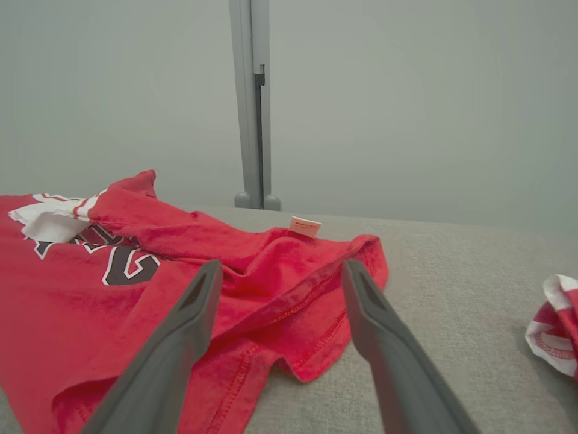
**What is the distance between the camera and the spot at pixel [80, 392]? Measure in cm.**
Roughly 13.9 cm.

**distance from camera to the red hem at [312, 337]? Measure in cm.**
Close to 19.0 cm.

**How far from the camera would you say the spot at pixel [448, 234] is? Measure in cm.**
Looks like 33.9 cm.

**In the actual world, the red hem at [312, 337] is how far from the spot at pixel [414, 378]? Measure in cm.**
Close to 13.5 cm.

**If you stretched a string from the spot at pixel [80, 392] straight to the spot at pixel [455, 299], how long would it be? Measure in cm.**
Straight line: 25.9 cm.

